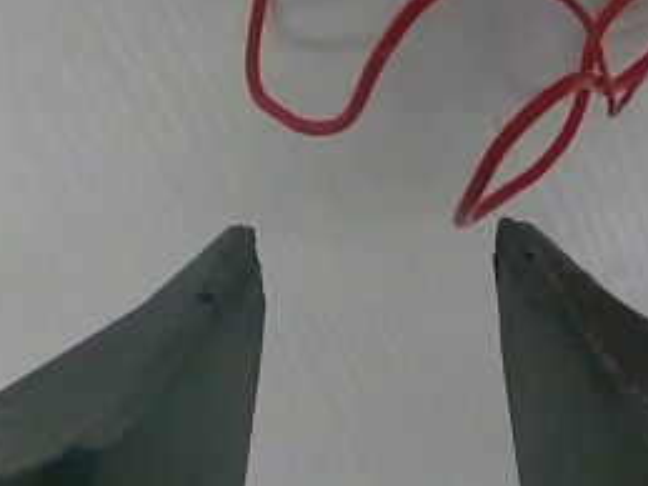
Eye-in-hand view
1. Quick one: the point at (216, 311) or the point at (339, 194), which is farther out from the camera?
point at (339, 194)
2. How far back is the point at (51, 336) relative to the point at (584, 206), as seen by the camera? (in inches) Just the number.
2.4
3. What's the depth to the point at (554, 201)? (in inches) Just the number.
8.0
4. What's the spatial distance between the point at (554, 201) and the point at (339, 194)? (in inches) Just the number.
1.9
5. Measure the straight-line distance from the point at (51, 336) to the point at (291, 86). (in inches) Just the number.
4.0
6. Can you estimate how far the point at (584, 206) is from the point at (216, 311)? (in inches) Just the number.
4.4
7. The point at (581, 201) is how far from the camera? (in inches) Just the number.
7.9
8. how far away is the point at (291, 86) from the camera in this shot
(in inches) Just the number.
8.2
